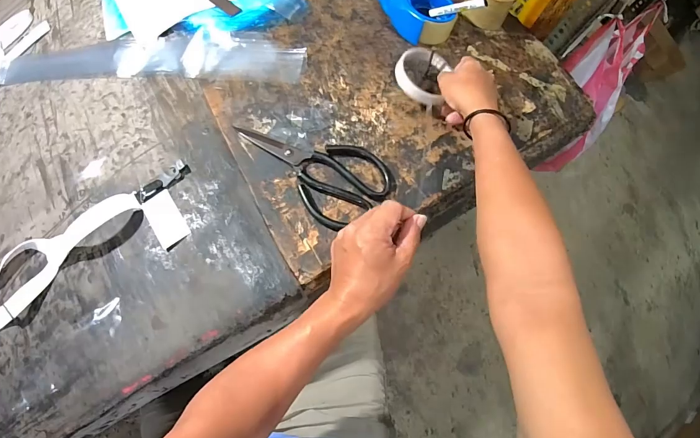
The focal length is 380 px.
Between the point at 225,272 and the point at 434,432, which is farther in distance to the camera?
the point at 434,432

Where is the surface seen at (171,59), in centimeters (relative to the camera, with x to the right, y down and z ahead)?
(-27.9, -26.5, 52.4)

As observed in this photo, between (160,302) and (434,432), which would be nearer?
(160,302)

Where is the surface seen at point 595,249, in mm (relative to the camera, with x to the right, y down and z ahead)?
(1027, 92, 1355)

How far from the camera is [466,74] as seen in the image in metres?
0.443

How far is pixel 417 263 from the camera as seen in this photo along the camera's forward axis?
129.0cm

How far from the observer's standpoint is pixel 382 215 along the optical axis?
0.366 meters

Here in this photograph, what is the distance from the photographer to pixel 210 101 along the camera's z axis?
0.512 metres

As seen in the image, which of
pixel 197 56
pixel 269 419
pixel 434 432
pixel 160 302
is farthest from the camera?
pixel 434 432

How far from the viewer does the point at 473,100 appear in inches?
16.54

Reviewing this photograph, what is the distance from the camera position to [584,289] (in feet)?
4.365

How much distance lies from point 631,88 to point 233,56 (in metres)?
2.038

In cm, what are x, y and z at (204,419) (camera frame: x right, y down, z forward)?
(-12.2, 16.5, 26.9)

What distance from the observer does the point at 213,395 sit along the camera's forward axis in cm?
29.4

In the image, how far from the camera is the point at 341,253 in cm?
37.9

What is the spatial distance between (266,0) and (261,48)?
0.346 feet

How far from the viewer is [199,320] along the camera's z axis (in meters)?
0.412

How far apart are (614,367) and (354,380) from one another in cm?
138.1

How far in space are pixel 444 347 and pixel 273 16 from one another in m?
1.094

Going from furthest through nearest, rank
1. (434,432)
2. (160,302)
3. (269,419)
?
(434,432), (160,302), (269,419)

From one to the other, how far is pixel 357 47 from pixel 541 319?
471mm

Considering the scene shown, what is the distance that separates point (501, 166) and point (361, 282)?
0.187 metres
